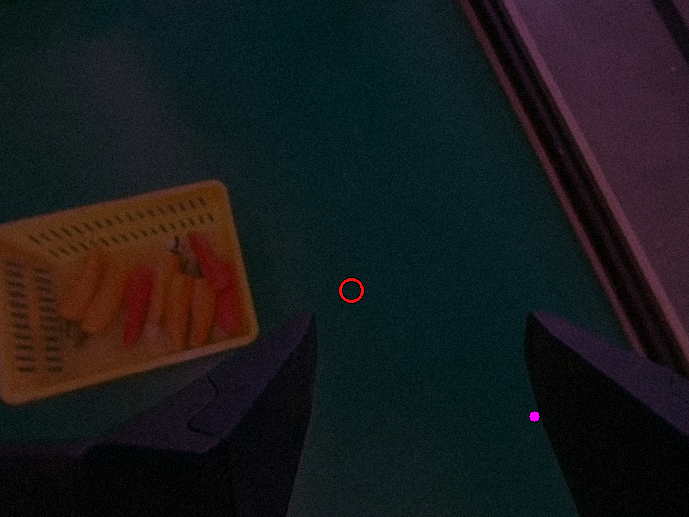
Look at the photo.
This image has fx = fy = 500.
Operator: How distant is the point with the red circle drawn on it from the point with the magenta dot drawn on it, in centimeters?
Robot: 17.1 centimeters.
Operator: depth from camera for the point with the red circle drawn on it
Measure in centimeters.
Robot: 39.3 centimeters.
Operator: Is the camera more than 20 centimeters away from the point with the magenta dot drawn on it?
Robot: Yes.
